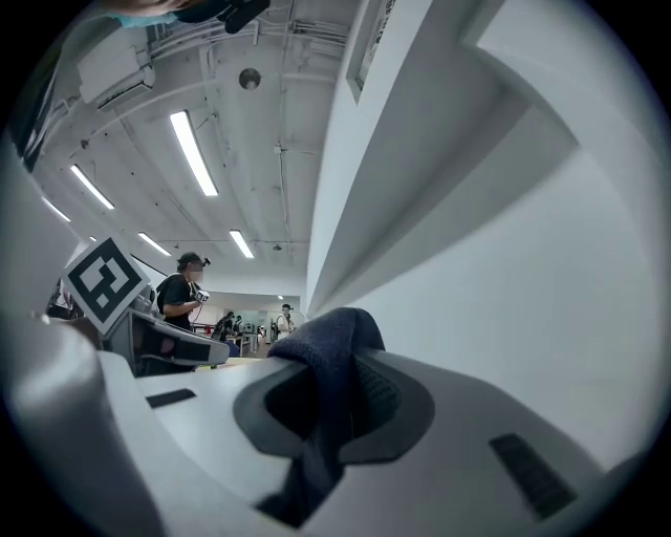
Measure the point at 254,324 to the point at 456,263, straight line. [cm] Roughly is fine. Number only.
581
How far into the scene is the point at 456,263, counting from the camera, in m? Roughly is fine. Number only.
0.24
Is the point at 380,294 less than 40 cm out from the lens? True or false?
false
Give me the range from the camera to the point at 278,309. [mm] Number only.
4910
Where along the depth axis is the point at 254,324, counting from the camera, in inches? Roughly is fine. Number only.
189
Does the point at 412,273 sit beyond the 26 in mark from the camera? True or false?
false
